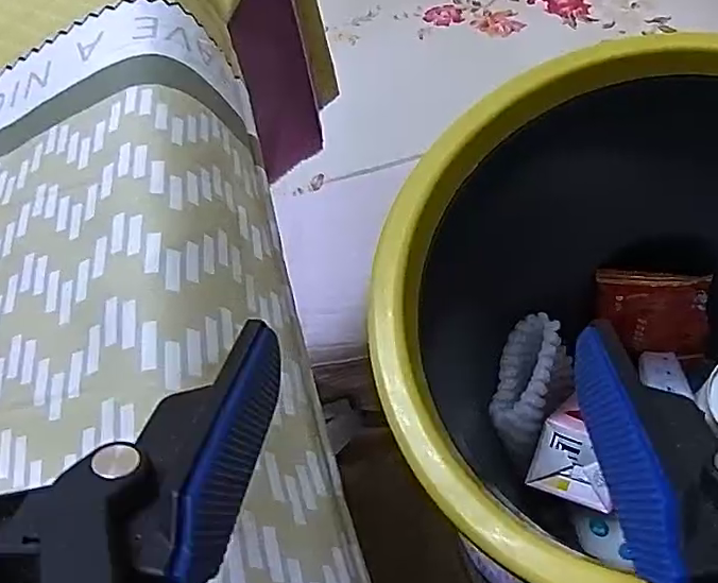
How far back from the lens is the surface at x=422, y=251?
~23.9 centimeters
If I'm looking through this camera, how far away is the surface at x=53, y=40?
~29.9 centimeters
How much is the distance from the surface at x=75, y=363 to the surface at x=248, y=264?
~7.7 centimeters
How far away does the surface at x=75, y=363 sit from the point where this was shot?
~19.0 centimeters
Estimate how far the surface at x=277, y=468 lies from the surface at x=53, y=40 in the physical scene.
~25.0 centimeters
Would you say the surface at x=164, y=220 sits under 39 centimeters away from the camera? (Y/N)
Y
